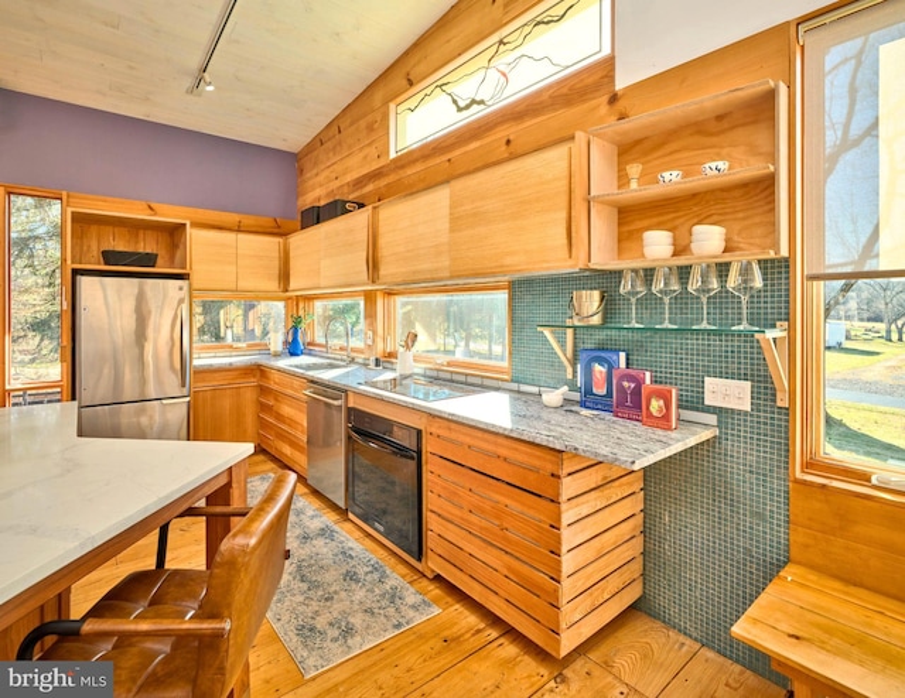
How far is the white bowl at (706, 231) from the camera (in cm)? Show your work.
Edges: (690, 232), (725, 232)
Physical span ≈ 12.8 cm
Apparent span = 725 − 690 = 35 px
Focal length ≈ 460 px
Depth = focal length × physical span ÷ apparent span = 460 × 12.8 ÷ 35 = 168.2 cm
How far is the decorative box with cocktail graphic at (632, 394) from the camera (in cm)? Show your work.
Edges: (632, 368), (632, 421)
Physical span ≈ 22.3 cm
Apparent span = 421 − 368 = 53 px
Depth = focal length × physical span ÷ apparent span = 460 × 22.3 ÷ 53 = 193.5 cm
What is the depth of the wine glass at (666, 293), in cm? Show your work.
Edges: (666, 266), (666, 328)
Physical span ≈ 25.2 cm
Apparent span = 328 − 266 = 62 px
Depth = focal length × physical span ÷ apparent span = 460 × 25.2 ÷ 62 = 187.0 cm
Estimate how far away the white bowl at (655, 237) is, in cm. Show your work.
Edges: (641, 237), (674, 237)
Physical span ≈ 12.6 cm
Apparent span = 674 − 641 = 33 px
Depth = focal length × physical span ÷ apparent span = 460 × 12.6 ÷ 33 = 175.6 cm
